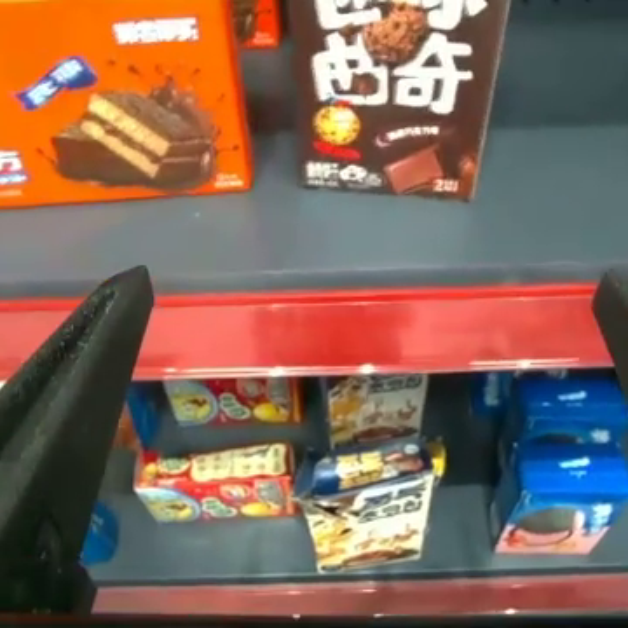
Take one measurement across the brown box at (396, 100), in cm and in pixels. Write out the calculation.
Real size ≈ 8.7 cm
Edge pixels: (299, 100), (491, 100)
Size in the image = 491 − 299 = 192 px
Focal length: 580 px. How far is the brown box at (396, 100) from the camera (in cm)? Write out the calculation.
Depth = focal length × real size ÷ size in the image = 580 × 8.7 ÷ 192 = 26.3 cm
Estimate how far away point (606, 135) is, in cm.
34.1
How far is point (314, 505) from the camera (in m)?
0.46
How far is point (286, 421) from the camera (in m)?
0.63
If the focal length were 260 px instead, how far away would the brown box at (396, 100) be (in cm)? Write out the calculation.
Depth = focal length × real size ÷ size in the image = 260 × 8.7 ÷ 192 = 11.8 cm
